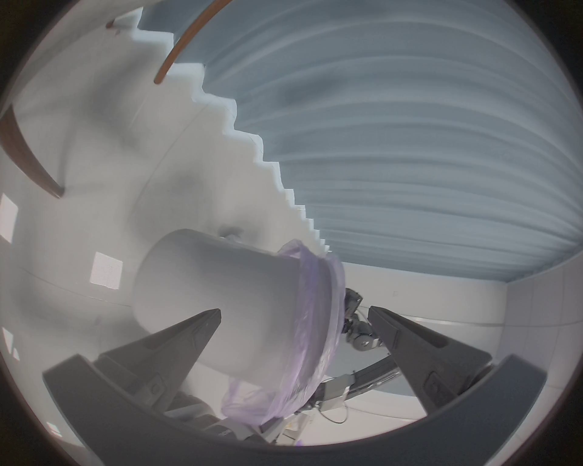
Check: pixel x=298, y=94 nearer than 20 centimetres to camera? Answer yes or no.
no
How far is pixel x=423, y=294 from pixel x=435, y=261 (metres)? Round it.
0.81 metres
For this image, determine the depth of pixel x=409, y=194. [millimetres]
645 millimetres
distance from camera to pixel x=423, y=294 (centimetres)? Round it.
167 centimetres
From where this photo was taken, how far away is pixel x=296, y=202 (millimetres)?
1056 millimetres
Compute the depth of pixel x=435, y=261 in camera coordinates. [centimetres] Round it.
122 centimetres
